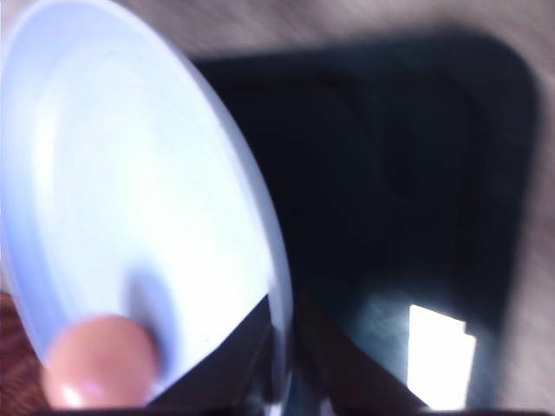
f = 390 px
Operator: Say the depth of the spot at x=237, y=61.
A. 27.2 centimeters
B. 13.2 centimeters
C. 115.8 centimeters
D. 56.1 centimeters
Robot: B
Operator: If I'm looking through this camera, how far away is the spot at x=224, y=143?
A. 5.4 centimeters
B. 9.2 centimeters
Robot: B
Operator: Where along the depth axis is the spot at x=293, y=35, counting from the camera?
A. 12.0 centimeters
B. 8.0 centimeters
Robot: A
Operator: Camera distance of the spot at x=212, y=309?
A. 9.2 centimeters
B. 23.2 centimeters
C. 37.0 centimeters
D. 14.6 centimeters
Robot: D
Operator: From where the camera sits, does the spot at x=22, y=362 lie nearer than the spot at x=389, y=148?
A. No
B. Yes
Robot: A
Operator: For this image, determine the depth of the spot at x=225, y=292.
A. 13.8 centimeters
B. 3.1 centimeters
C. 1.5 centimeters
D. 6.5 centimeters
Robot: A
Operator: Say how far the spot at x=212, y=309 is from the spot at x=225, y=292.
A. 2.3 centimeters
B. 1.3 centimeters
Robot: B
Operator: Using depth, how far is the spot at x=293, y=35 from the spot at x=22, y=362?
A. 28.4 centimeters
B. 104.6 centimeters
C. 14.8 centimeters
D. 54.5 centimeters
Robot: A
